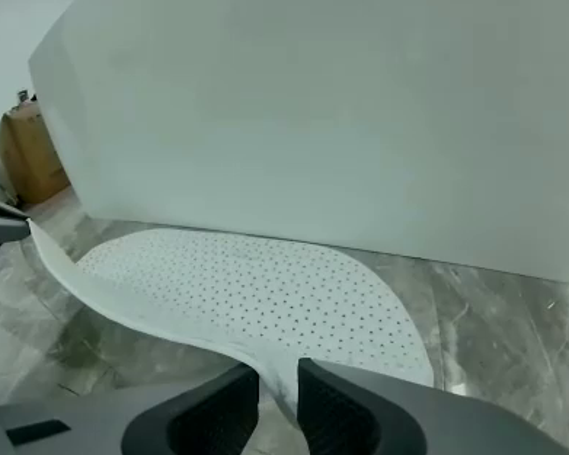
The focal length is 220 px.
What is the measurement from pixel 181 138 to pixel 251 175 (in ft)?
0.482

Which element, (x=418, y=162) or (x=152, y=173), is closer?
(x=418, y=162)

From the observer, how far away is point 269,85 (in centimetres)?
27.3

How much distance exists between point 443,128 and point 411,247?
0.615ft

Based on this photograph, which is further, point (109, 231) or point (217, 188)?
point (109, 231)

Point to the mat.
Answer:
(245, 285)

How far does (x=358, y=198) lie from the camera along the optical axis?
320 mm

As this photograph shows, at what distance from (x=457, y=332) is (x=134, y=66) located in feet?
2.179

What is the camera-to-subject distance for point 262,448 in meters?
0.157

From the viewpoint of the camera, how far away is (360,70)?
0.230m

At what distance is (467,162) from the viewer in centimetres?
23.7

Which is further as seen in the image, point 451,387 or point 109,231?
point 109,231

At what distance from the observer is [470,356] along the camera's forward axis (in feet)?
0.663

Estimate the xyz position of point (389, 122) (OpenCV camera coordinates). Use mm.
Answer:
(130, -134, 252)

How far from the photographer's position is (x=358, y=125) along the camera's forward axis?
26.7cm

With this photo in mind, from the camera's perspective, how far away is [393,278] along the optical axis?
0.316 metres

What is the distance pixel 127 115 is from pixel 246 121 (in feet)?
0.899

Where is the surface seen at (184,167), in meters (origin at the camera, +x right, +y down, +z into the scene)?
(-0.190, -0.116, 0.397)
